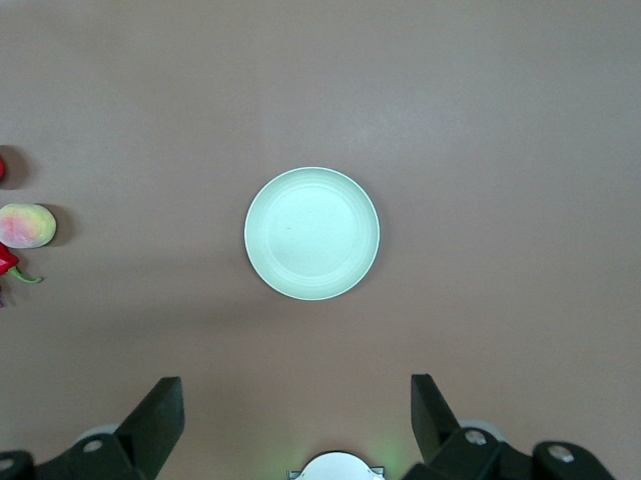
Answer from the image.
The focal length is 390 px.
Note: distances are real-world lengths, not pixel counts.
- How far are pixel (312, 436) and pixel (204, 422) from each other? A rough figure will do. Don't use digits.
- two hundred five millimetres
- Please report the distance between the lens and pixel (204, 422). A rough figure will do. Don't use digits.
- seven hundred twenty-two millimetres
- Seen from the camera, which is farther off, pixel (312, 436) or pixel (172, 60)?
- pixel (312, 436)
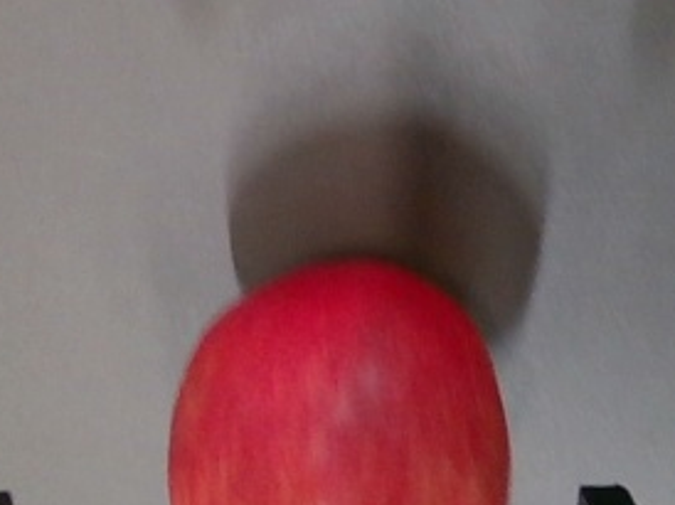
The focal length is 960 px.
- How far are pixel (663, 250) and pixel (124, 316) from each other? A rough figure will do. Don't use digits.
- one hundred thirty-six millimetres
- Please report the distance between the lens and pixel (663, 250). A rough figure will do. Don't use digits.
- two hundred thirteen millimetres
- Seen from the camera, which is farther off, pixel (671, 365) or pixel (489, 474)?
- pixel (671, 365)
